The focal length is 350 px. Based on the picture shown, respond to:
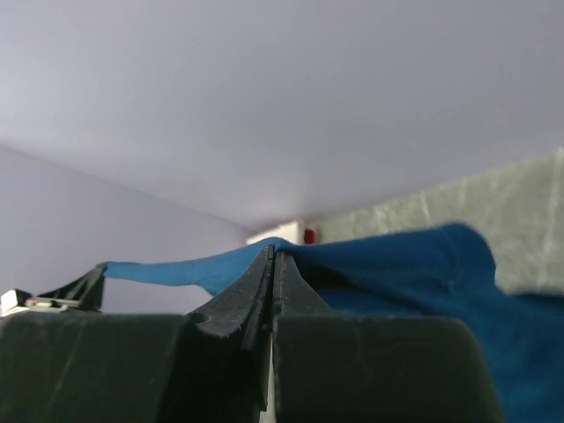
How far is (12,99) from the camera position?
0.62 metres

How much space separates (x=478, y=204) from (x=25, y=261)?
0.94 meters

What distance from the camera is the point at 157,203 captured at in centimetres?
97.3

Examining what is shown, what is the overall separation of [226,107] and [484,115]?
39.1 cm

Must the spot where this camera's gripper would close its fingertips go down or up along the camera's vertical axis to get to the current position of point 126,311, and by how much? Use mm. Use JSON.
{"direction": "down", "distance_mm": 237}

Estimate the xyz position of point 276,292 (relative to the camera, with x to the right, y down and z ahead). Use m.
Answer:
(-0.004, 0.022, 0.095)

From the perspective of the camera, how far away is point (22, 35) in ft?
1.57

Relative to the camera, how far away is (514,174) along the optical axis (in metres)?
0.58

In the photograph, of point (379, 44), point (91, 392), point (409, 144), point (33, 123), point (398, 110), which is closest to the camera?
point (91, 392)

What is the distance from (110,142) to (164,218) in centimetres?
30.5

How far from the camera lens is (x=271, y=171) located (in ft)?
2.44

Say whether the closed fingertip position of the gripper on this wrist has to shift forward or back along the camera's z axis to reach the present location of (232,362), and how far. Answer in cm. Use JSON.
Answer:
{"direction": "back", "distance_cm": 9.8}

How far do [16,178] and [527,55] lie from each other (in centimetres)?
99.2

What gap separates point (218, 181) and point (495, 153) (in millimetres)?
576

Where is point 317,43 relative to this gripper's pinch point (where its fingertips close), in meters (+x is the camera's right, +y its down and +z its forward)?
(0.040, -0.223, 0.274)

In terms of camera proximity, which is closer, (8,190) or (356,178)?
(356,178)

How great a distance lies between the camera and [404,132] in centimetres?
55.8

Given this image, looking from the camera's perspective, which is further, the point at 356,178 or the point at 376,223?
the point at 376,223

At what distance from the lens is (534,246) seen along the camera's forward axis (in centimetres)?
51.8

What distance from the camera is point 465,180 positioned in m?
0.64

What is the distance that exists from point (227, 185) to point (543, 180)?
0.62 meters

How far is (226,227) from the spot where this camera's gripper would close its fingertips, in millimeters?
957

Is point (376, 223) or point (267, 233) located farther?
point (267, 233)

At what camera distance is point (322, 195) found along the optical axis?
81.4 centimetres

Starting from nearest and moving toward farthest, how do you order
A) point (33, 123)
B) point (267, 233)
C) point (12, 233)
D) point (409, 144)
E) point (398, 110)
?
1. point (398, 110)
2. point (409, 144)
3. point (33, 123)
4. point (12, 233)
5. point (267, 233)

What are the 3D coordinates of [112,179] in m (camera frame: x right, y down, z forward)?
(-0.462, -0.079, 0.898)

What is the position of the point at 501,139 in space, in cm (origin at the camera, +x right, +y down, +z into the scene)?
(33.5, -11.0, 54.0)
